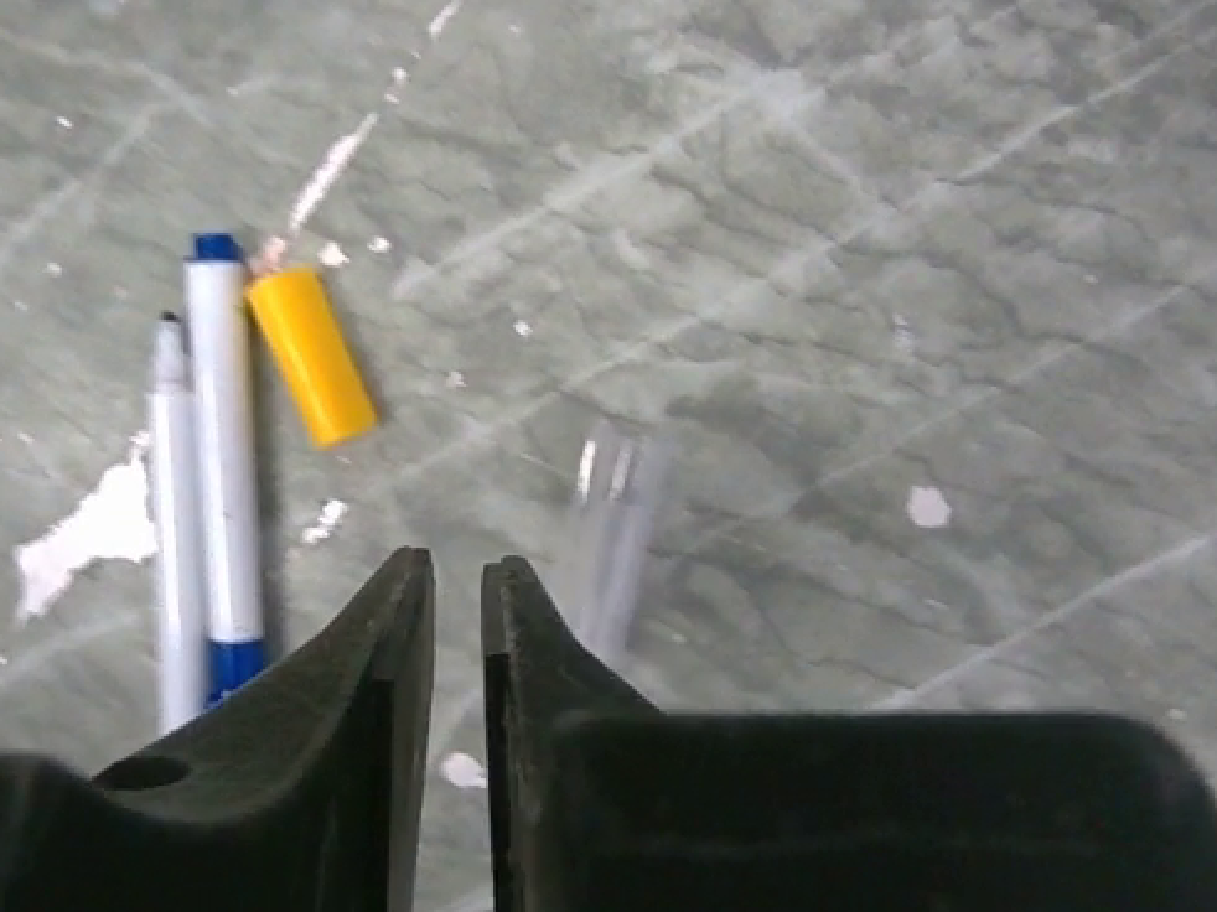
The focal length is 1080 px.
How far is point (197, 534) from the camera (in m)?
0.192
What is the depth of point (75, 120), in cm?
19.2
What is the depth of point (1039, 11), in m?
0.172
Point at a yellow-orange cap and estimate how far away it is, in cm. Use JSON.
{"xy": [313, 355], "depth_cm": 18.3}
